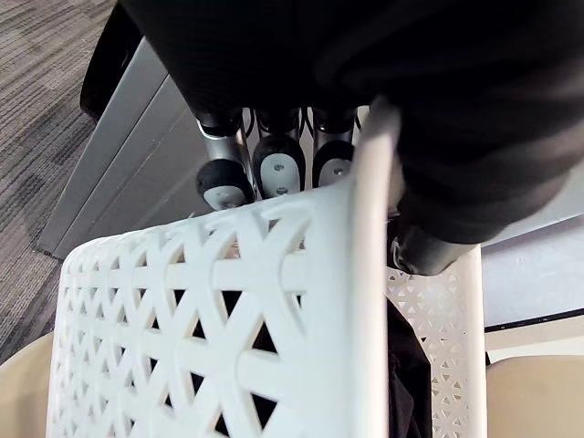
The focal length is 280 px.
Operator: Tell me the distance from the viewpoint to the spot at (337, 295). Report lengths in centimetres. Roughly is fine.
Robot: 5
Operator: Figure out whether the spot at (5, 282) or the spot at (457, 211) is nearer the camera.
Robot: spot at (457, 211)
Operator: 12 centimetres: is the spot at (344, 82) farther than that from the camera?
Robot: no
